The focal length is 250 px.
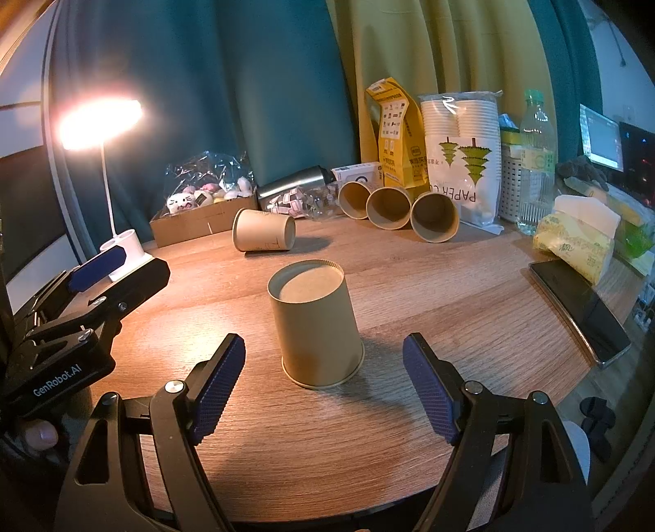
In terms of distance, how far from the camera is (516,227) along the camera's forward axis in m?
0.33

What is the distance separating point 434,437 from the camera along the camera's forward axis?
0.12 meters

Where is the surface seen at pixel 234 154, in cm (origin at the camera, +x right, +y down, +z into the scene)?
(-21.0, -27.0, 53.0)

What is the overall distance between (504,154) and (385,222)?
0.797 feet

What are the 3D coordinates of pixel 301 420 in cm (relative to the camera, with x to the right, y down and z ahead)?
(-1.6, 10.6, 15.3)

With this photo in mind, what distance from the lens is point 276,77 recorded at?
1.379 feet

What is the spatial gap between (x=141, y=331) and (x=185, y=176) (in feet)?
1.28

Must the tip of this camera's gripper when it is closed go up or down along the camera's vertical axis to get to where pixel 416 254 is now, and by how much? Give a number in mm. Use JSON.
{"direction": "up", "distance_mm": 55}

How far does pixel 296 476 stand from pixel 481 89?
0.84 metres

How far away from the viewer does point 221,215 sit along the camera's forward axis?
49.4 cm

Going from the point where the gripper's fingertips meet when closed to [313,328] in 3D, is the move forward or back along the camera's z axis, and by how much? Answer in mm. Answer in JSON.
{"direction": "forward", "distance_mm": 22}

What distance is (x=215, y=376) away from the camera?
82 mm

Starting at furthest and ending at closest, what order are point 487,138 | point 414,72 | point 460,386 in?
point 414,72 → point 487,138 → point 460,386

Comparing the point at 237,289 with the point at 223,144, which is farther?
the point at 223,144

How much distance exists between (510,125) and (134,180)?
2.736 feet

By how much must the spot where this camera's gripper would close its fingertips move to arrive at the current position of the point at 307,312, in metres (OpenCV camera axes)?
(-0.011, -0.011, 0.017)

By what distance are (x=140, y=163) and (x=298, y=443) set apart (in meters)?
0.66

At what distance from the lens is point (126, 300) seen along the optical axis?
0.10 meters

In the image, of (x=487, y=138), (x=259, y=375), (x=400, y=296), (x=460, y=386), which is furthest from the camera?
(x=487, y=138)

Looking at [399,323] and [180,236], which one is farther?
[180,236]

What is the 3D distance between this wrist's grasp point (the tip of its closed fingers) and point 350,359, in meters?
0.06

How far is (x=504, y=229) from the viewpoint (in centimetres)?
33.6

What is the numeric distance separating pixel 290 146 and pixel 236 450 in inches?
21.93

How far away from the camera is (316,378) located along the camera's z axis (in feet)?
0.56

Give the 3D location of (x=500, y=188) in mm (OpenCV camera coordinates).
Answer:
(288, -130, 322)

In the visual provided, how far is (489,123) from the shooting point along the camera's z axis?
271 mm

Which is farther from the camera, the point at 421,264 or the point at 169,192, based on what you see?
the point at 169,192
